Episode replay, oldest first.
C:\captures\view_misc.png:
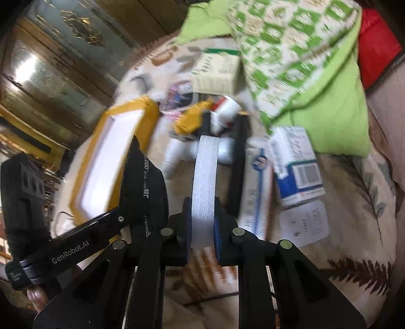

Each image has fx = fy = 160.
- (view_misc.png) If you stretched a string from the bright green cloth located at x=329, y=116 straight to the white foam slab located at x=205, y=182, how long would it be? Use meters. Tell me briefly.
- roughly 0.140 meters
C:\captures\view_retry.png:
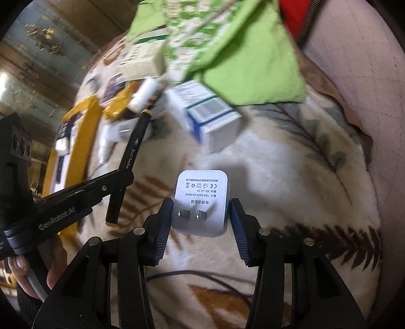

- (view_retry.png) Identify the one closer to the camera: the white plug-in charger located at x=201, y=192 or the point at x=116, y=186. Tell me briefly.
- The white plug-in charger located at x=201, y=192 is the nearer one.
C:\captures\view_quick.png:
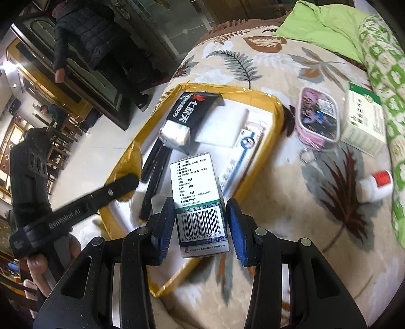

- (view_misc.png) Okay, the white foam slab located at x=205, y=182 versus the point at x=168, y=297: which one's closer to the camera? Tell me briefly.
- The white foam slab located at x=205, y=182 sits closer.
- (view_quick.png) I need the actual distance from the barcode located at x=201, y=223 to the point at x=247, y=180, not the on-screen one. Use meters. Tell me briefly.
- Around 0.083 meters.
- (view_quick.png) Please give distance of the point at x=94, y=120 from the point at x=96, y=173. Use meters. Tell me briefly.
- ~1.337 meters
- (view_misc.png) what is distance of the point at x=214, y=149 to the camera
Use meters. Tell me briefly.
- Around 0.123 meters.
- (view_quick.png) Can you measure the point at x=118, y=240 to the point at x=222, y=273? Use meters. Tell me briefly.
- It's about 0.153 meters.
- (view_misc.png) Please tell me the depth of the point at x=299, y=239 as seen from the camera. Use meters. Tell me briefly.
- I'd say 0.119 meters.
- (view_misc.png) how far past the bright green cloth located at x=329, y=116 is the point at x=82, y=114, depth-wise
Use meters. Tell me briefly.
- The point at x=82, y=114 sits 1.308 meters further back.
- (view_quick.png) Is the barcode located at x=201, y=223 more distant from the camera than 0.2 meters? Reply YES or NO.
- NO
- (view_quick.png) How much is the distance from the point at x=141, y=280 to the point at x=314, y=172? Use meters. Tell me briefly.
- ~0.211 meters
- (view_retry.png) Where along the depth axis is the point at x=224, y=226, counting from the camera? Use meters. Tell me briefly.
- The point at x=224, y=226 sits about 0.102 meters away.
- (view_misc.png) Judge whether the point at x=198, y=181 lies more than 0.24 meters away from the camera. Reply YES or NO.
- NO
